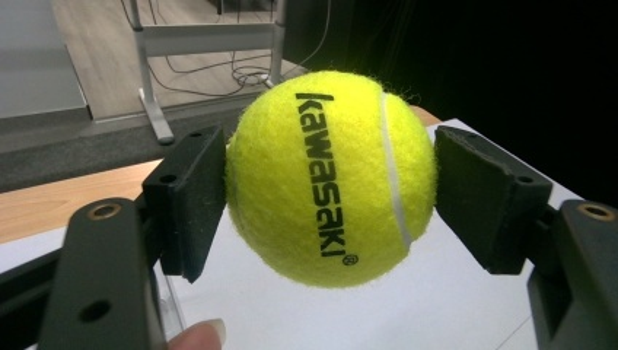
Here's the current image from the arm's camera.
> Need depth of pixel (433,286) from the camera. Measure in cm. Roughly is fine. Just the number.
33
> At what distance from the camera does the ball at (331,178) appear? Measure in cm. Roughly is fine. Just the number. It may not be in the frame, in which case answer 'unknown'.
7
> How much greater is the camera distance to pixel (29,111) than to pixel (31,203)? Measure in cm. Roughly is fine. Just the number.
104
